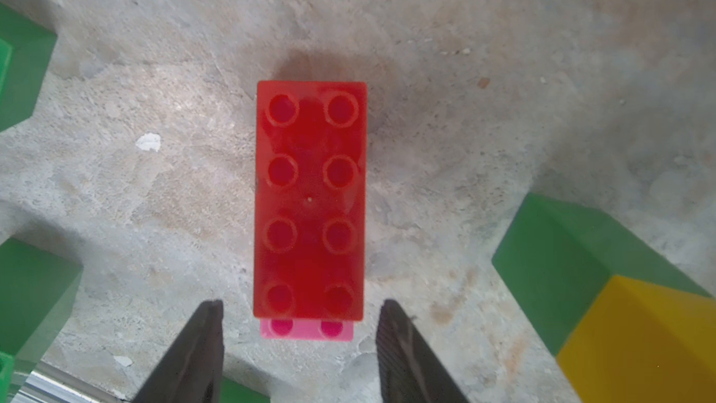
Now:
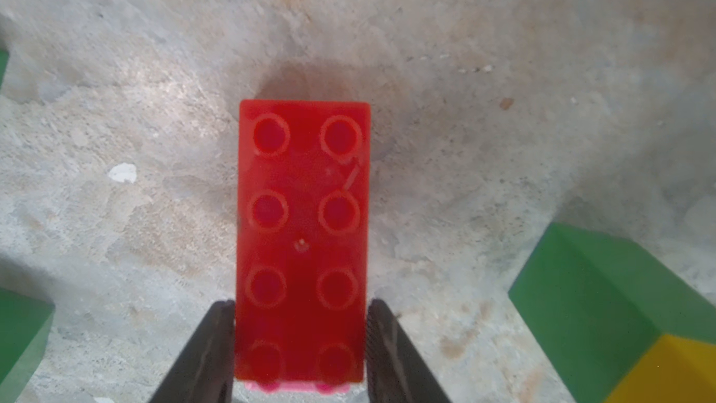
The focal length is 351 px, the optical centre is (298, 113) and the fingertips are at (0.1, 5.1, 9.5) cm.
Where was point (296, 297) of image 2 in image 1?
[304, 244]
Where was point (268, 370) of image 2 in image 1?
[283, 306]
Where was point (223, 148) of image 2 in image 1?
[236, 121]
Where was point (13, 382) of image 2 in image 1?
[41, 338]
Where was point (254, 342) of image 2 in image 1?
[270, 282]
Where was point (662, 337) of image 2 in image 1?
[613, 278]
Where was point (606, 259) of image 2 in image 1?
[580, 228]
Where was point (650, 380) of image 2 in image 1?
[604, 316]
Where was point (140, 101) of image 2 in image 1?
[166, 78]
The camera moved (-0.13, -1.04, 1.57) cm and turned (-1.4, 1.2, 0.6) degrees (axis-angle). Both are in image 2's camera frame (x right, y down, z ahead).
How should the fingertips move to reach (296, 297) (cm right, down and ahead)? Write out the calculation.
In image 1: (304, 244)
Lens distortion: small
Without the rotation = (304, 244) rotated by (1.4, -1.2, -0.6) degrees = (298, 234)
Parallax in y = 234 − 297 = -63 px
Pixels from centre = 234 − 113 = 121 px
Depth = (focal length × move down − pixels from centre × move ahead) ÷ parallax = (351 × (-1.04) − 121 × 1.57) ÷ (-63) = (-365.04 − 189.97) ÷ (-63) = -555.01 ÷ (-63) = 8.8 cm
Right of the camera ≈ 0.0 cm
Down from the camera ≈ 4.3 cm
Offset = (right, down, depth) − fingertips = (0.0, 4.3, 8.8) − (0.1, 5.1, 9.5) = (-0.1, -0.8, -0.7) cm
Between the fingers? maybe
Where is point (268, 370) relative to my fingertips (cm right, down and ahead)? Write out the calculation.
In image 1: (283, 306)
Lens distortion: small
Without the rotation = (283, 306) rotated by (1.4, -1.2, -0.6) degrees = (278, 295)
Parallax in y = 295 − 370 = -75 px
Pixels from centre = 295 − 113 = 182 px
Depth = (focal length × move down − pixels from centre × move ahead) ÷ parallax = (351 × (-1.04) − 182 × 1.57) ÷ (-75) = (-365.04 − 285.74) ÷ (-75) = -650.78 ÷ (-75) = 8.7 cm
Right of the camera ≈ -0.7 cm
Down from the camera ≈ 5.9 cm
Offset = (right, down, depth) − fingertips = (-0.7, 5.9, 8.7) − (0.1, 5.1, 9.5) = (-0.8, 0.8, -0.8) cm
Between the fingers? yes
